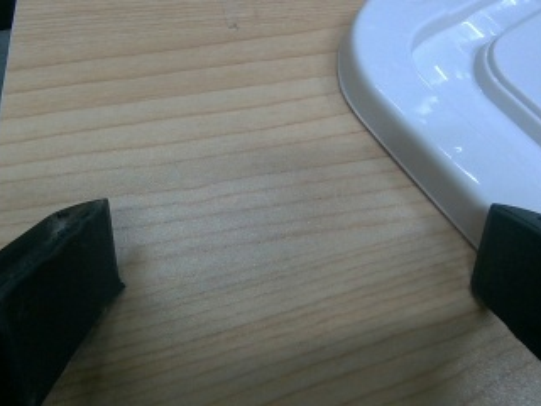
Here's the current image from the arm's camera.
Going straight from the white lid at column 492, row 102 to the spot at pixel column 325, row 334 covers 9.2 cm.
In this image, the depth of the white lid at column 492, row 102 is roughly 12.0 cm.
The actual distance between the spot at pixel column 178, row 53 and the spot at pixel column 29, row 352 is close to 10.8 cm.
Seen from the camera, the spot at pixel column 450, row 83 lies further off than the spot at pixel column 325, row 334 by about 2.8 cm.
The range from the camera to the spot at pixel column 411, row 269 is 10.2 cm.
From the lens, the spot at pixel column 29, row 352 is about 6.0 cm away.
